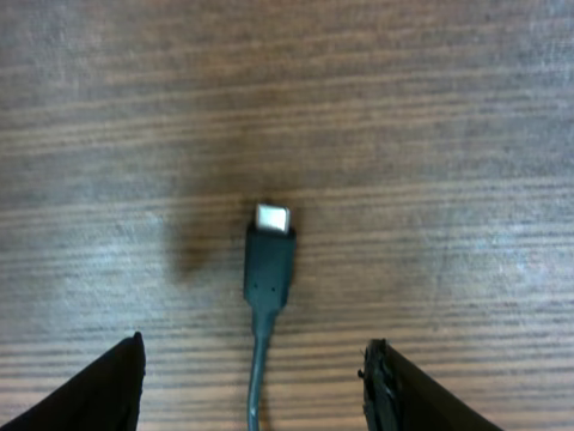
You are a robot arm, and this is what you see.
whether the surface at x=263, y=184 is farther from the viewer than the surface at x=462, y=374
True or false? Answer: false
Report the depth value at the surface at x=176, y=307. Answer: around 11.1cm
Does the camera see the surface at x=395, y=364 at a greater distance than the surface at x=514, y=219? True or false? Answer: false
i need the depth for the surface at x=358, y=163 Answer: around 9.3cm
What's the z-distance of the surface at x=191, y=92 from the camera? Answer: around 8.4cm
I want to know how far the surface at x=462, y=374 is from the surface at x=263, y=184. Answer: around 8.9cm
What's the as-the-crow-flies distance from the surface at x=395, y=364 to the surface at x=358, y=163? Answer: around 4.4cm
